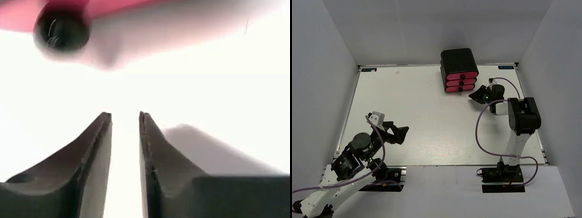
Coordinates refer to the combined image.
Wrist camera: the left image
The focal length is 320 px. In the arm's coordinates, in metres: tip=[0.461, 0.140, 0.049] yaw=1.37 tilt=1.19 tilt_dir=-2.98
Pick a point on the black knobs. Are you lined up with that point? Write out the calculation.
Black knobs: pixel (62, 31)
Going straight down, the gripper lands at: (166, 123)
Error right in the image ≈ -0.040 m
Error up in the image ≈ 0.051 m
Image right, in the arm's axes = (cos(yaw), sin(yaw)) = (cos(1.37), sin(1.37)) = (0.199, 0.980)
Image up, in the arm's axes = (-sin(yaw), cos(yaw)) = (-0.980, 0.199)
Move = error right × image right + error up × image up = -0.040 × (0.199, 0.980) + 0.051 × (-0.980, 0.199) = (-0.058, -0.029) m
New position = tip + move = (0.461, 0.140) + (-0.058, -0.029) = (0.403, 0.111) m
Length of the move = √((-0.058)² + (-0.029)²) = 0.065 m
Lined up (within 0.02 m)? 0.065 ≥ 0.02, so no
